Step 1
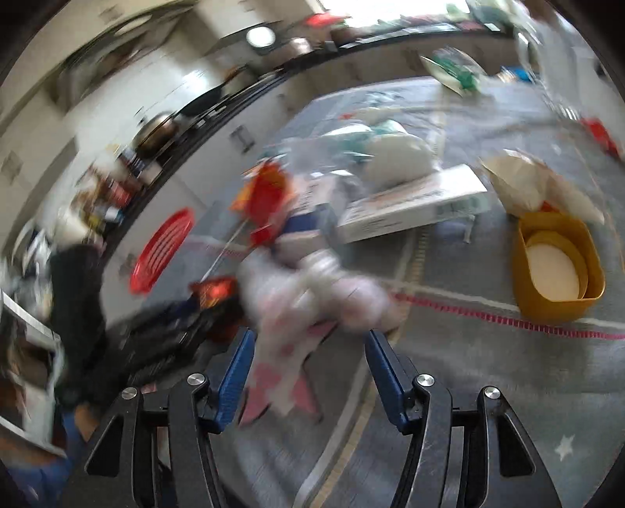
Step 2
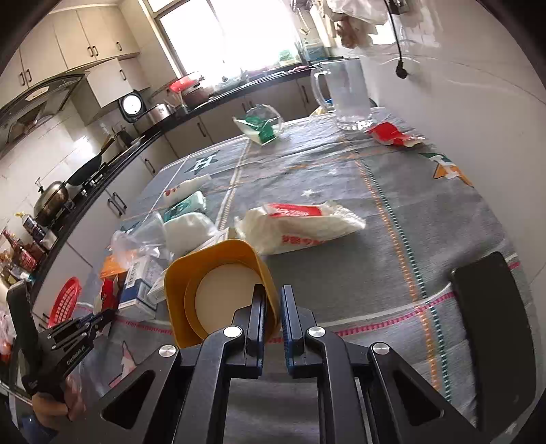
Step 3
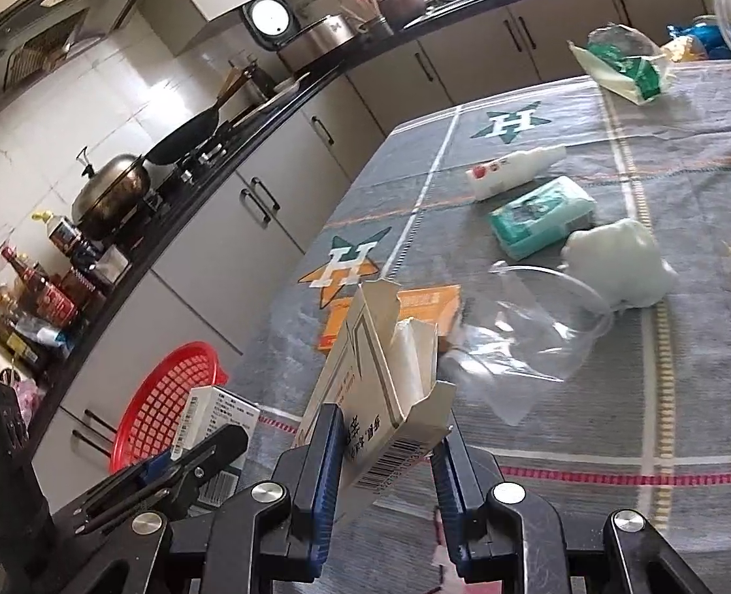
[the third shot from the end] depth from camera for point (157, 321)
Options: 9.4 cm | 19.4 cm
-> 19.4 cm
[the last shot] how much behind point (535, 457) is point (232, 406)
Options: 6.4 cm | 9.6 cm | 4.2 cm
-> 4.2 cm
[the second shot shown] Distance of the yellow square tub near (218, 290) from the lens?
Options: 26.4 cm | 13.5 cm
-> 13.5 cm
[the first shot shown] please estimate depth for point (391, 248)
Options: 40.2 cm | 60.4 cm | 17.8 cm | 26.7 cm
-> 17.8 cm
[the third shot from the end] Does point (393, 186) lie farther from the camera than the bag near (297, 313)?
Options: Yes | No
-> Yes
